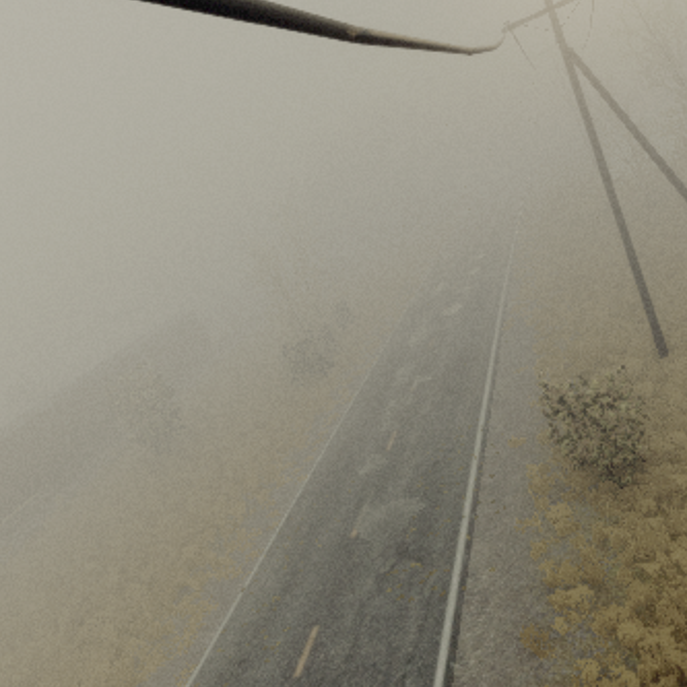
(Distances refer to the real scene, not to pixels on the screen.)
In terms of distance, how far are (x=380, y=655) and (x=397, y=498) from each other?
254 inches

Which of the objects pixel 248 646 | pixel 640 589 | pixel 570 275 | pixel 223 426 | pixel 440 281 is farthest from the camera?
pixel 440 281

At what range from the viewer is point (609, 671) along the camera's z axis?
12.8 metres

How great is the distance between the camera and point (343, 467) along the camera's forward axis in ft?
84.3

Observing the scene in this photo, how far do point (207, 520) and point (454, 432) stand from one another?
34.8 feet

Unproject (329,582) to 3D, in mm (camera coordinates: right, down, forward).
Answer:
(-418, 6547, 18974)

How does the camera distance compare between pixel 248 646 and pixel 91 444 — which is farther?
pixel 91 444

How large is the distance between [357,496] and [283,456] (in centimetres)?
806

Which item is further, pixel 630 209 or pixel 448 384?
pixel 630 209

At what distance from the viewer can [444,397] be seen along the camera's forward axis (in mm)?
27415

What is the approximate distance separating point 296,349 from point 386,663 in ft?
79.9

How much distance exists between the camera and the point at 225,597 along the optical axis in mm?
21466

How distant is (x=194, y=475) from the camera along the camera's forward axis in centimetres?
3226

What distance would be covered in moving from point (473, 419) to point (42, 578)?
20122 millimetres

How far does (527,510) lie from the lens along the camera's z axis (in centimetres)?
1832

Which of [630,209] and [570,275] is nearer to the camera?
[570,275]

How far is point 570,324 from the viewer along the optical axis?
28.8 meters

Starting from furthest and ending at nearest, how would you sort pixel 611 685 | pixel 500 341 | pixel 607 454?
pixel 500 341 → pixel 607 454 → pixel 611 685

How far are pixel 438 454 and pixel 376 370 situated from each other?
12.5 m

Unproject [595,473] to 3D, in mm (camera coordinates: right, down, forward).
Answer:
(6804, 3443, 18453)
